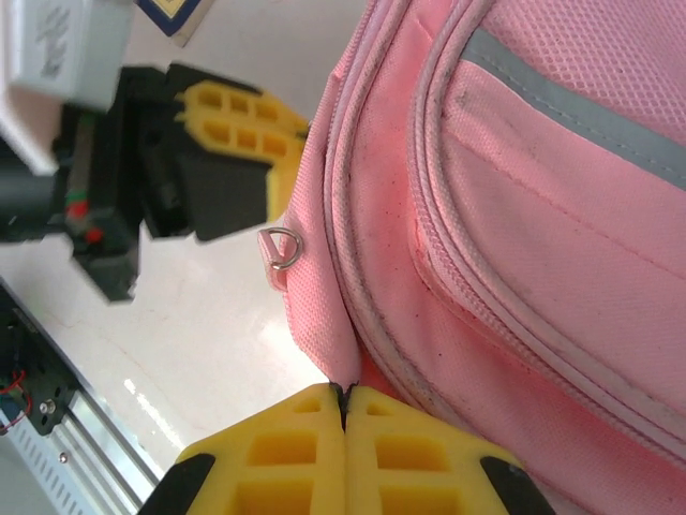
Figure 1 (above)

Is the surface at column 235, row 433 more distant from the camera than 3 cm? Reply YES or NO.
YES
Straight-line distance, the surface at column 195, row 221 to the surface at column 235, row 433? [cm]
~12.6 cm
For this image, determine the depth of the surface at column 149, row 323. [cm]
~36.3 cm
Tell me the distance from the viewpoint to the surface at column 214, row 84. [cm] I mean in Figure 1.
~17.7 cm
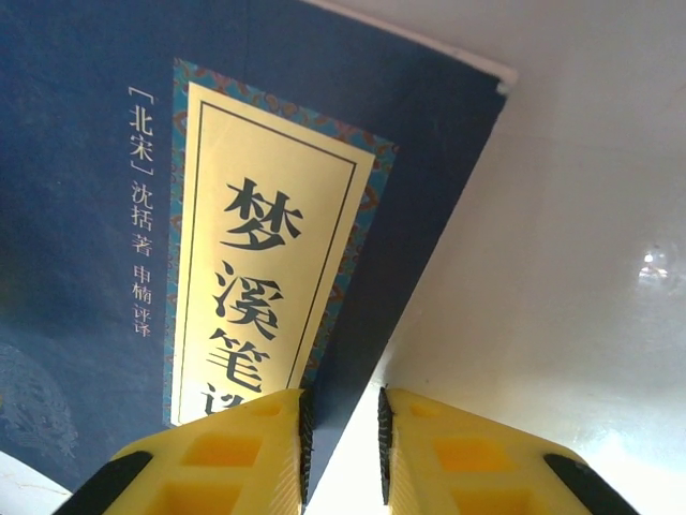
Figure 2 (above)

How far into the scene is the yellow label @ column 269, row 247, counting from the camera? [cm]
~8.1 cm
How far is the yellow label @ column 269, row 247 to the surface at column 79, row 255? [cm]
~5.2 cm
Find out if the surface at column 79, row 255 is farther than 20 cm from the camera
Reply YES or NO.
NO
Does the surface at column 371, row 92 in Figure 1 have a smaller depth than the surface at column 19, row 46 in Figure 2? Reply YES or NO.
NO
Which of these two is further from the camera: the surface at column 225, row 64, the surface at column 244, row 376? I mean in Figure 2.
the surface at column 244, row 376
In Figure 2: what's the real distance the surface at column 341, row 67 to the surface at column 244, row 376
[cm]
~7.3 cm
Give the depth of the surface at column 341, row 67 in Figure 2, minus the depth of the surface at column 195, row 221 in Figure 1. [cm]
-11.7 cm
